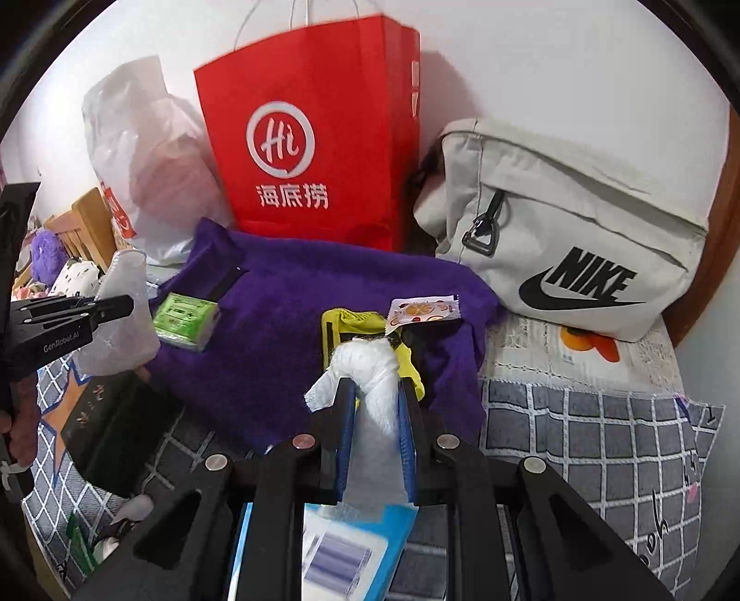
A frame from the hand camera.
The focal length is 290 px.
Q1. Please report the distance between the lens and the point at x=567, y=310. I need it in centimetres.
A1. ~23.4 centimetres.

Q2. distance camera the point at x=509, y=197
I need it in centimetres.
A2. ~21.2 centimetres.

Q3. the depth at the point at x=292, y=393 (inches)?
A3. ~8.6 inches.

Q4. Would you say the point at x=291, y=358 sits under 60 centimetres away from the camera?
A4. Yes.

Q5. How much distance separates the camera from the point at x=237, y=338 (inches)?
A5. ~10.2 inches.

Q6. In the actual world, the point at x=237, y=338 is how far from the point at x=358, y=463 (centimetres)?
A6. ~21.4 centimetres.

